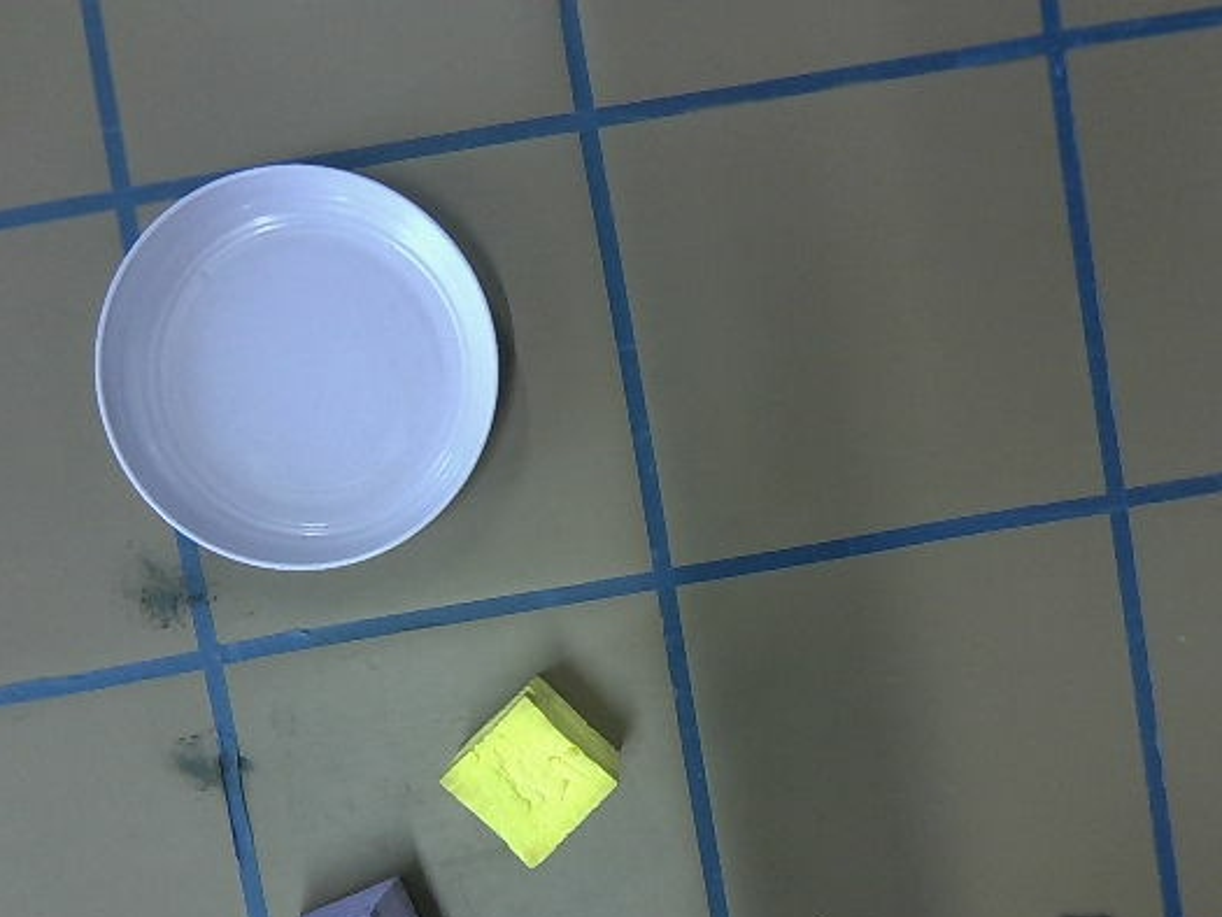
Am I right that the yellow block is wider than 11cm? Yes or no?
No.
